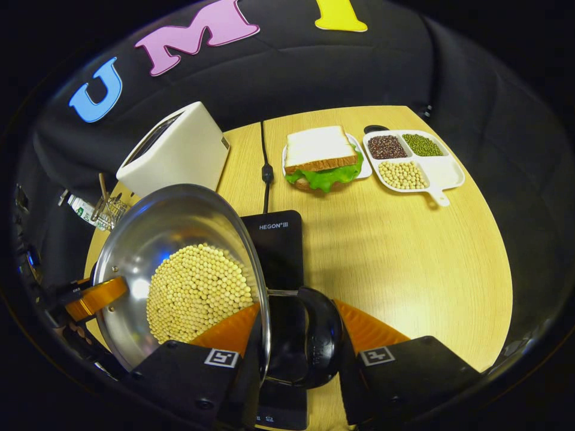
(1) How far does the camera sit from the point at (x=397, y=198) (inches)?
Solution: 9.2
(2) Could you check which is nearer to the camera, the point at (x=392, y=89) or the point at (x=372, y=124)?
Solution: point at (x=372, y=124)
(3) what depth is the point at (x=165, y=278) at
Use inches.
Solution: 7.9
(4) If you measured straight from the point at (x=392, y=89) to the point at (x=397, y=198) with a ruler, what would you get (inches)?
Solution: 22.0
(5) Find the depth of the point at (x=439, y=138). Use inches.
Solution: 10.5
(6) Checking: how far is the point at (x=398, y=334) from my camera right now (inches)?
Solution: 2.8
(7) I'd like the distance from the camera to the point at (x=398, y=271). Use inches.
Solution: 7.2
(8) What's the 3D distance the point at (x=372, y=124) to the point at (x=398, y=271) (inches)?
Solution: 13.5
